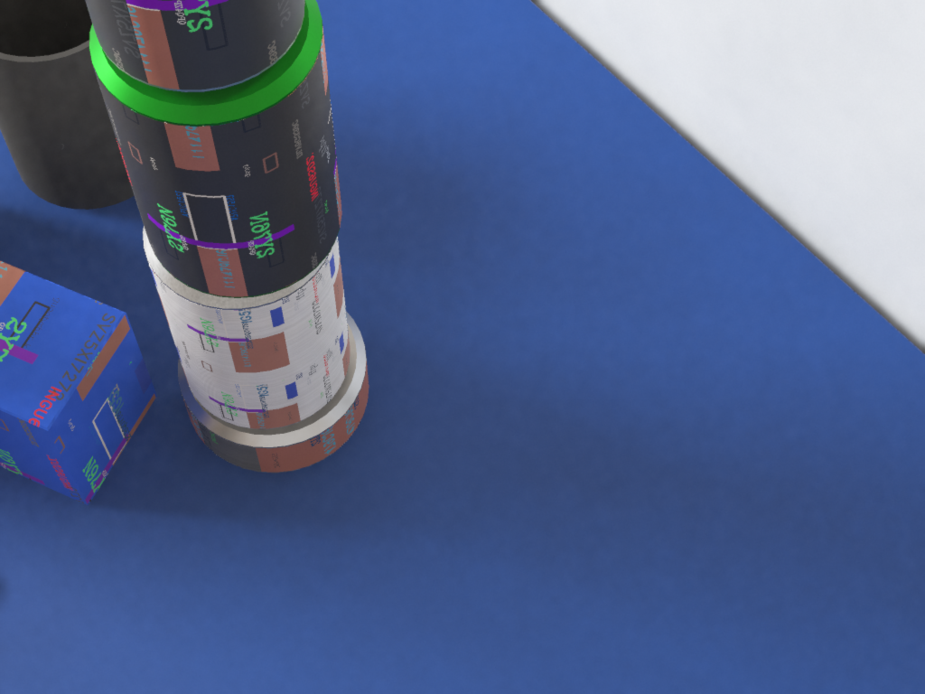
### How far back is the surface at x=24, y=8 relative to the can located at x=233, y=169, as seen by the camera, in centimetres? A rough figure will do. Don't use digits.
twenty-four centimetres

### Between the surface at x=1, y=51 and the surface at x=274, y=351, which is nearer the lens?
the surface at x=274, y=351

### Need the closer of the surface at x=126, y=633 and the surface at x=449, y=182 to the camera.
the surface at x=126, y=633

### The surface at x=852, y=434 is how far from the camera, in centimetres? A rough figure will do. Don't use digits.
sixty-seven centimetres

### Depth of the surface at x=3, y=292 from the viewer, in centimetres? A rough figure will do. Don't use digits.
sixty-one centimetres

